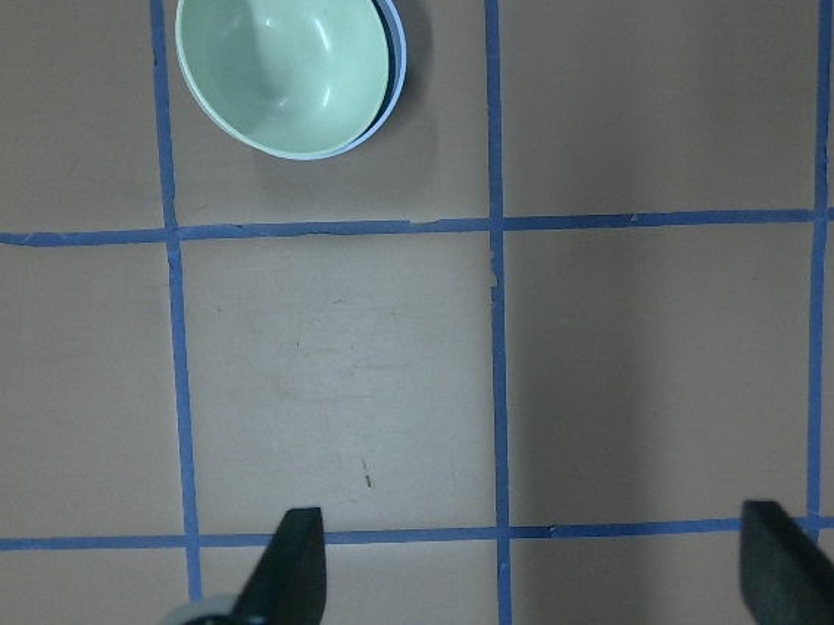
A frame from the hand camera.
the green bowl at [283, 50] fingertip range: 413 millimetres
